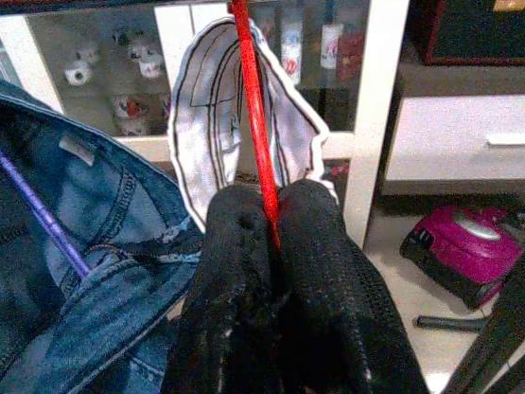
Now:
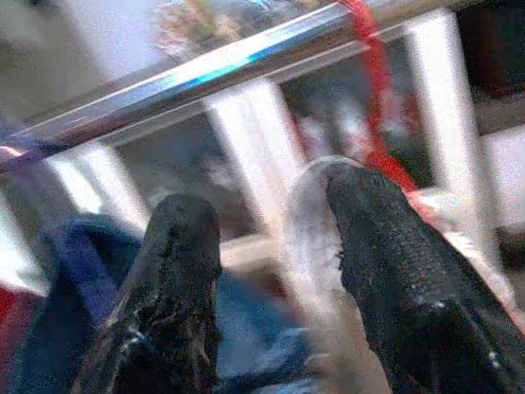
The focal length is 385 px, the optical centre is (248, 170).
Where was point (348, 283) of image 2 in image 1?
on the gripper
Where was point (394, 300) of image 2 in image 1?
on the gripper
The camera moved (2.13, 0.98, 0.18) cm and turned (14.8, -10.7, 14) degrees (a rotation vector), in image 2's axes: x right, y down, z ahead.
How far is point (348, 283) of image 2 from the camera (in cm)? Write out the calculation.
Same point in image 1: it moves with the camera, so can't triangulate
Depth ≈ 8.2 cm
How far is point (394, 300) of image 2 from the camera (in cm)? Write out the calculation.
Same point in image 1: it moves with the camera, so can't triangulate
Depth ≈ 6.2 cm
